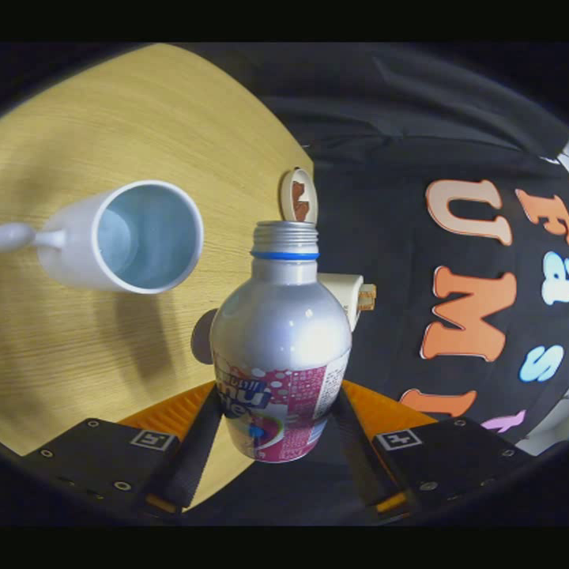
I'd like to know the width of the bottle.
62 mm
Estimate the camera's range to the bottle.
97 mm
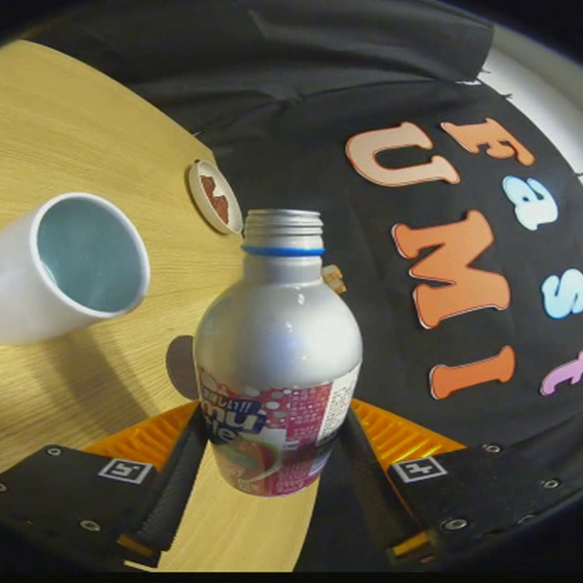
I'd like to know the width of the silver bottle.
63 mm
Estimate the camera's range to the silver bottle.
97 mm
